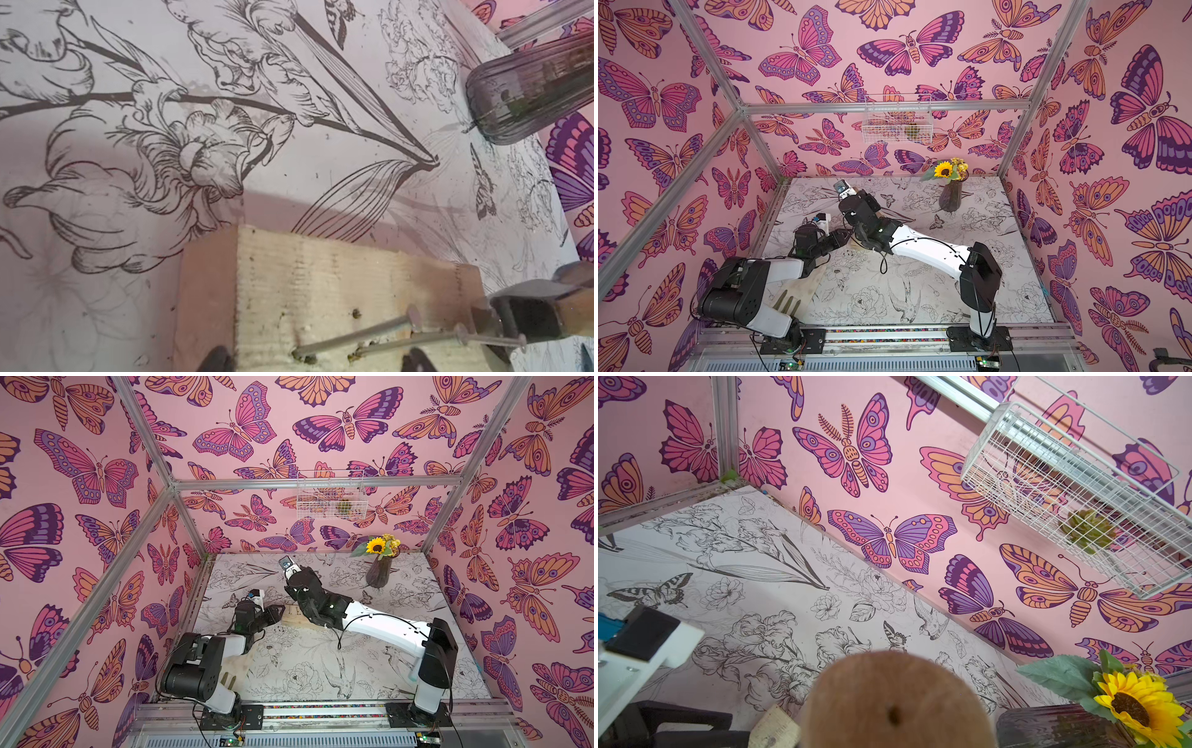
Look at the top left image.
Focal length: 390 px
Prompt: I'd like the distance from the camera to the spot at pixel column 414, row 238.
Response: roughly 302 millimetres

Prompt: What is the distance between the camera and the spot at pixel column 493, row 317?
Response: roughly 248 millimetres

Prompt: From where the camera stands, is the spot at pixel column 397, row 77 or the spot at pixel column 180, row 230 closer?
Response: the spot at pixel column 180, row 230

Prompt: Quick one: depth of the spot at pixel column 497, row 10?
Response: roughly 699 millimetres

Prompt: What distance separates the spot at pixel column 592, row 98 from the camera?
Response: roughly 420 millimetres

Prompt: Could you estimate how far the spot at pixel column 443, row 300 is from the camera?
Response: roughly 230 millimetres

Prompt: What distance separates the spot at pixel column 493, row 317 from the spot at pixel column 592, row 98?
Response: roughly 321 millimetres

